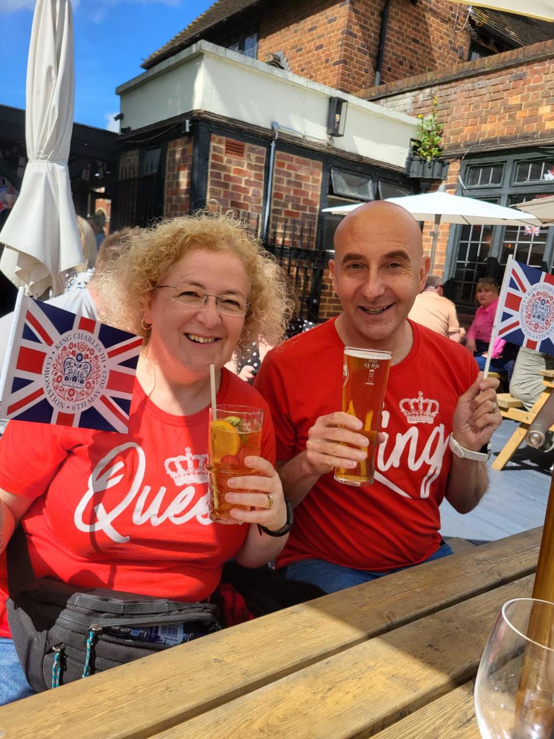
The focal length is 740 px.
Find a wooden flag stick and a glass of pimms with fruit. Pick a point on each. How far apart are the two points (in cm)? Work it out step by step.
Wooden flag stick: at (498, 313), depth ≈ 111.8 cm
Glass of pimms with fruit: at (231, 454), depth ≈ 89.6 cm
Offset in the image plane ≈ 43.4 cm
Depth offset = 111.8 − 89.6 = 22.2 cm
Distance = √(offset in the image plane² + depth offset²) = √(43.4² + 22.2²) = 48.7 cm
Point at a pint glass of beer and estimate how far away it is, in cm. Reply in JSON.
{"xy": [364, 404], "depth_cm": 98.4}
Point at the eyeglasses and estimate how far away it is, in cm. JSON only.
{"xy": [202, 299], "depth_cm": 104.6}
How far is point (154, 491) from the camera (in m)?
0.969
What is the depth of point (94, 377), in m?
0.954
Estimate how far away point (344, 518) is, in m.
1.159
